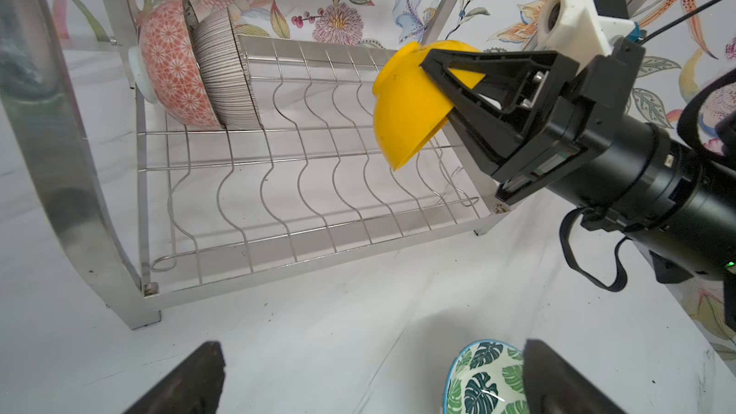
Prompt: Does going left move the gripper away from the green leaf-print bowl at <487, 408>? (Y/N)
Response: Y

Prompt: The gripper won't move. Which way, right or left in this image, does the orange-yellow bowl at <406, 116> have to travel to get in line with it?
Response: left

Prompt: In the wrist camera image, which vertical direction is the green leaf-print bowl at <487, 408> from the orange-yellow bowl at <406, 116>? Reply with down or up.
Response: down

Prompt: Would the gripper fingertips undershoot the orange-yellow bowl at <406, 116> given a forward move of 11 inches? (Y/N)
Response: N

